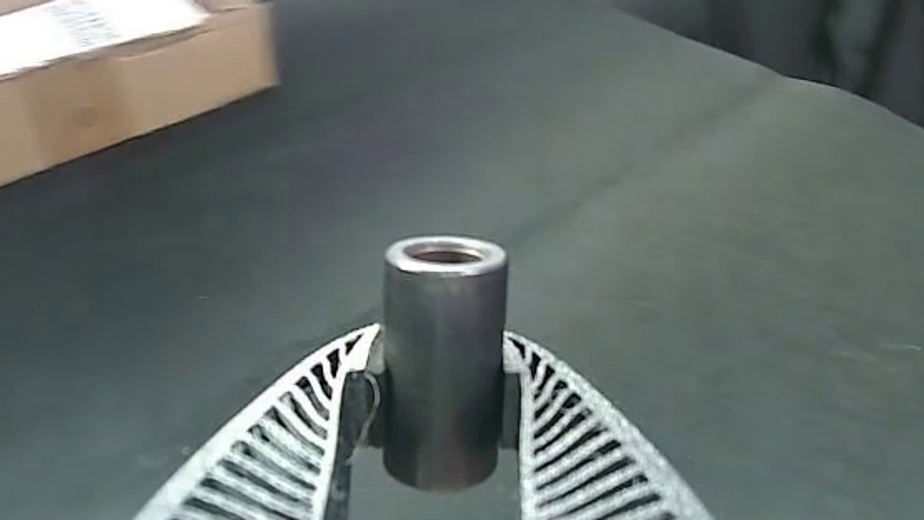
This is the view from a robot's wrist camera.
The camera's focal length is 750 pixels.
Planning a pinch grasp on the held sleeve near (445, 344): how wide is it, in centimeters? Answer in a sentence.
The real width of the held sleeve near (445, 344) is roughly 1.9 centimeters.
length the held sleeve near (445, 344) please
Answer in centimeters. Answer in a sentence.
The overall length of the held sleeve near (445, 344) works out to 4.3 centimeters.
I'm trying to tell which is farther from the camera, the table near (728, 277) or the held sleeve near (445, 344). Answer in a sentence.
Between the table near (728, 277) and the held sleeve near (445, 344), the greater distance from the camera belongs to the table.
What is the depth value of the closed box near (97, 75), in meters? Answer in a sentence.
The closed box near (97, 75) is at a depth of 0.358 meters.
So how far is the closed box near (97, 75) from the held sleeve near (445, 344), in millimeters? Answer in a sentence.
The closed box near (97, 75) and the held sleeve near (445, 344) are 312 millimeters apart.
